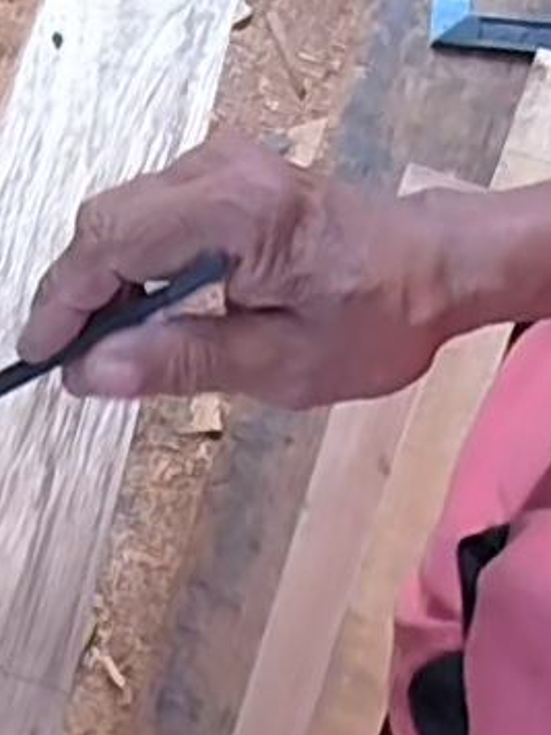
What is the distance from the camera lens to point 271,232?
34.5 centimetres

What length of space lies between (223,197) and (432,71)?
53.8 cm

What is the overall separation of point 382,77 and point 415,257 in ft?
1.607

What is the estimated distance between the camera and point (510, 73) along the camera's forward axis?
84.8 cm

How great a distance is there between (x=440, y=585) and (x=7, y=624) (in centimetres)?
20.5

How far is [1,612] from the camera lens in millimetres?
425

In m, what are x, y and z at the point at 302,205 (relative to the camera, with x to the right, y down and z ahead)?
(0.008, -0.049, 0.356)

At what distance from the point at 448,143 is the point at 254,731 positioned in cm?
40.5

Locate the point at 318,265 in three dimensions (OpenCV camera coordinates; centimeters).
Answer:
(1.3, -3.0, 35.1)

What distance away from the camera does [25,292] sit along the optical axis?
47.4cm

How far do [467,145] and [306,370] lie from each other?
51.7 centimetres

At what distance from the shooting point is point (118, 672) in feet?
2.914

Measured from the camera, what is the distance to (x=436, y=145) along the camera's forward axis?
834 millimetres

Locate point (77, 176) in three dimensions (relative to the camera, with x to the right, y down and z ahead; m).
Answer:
(-0.085, -0.081, 0.502)

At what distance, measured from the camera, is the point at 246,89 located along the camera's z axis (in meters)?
1.047

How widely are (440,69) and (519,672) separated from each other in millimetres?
530

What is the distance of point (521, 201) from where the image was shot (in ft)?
1.370

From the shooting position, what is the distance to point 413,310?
36.8 centimetres
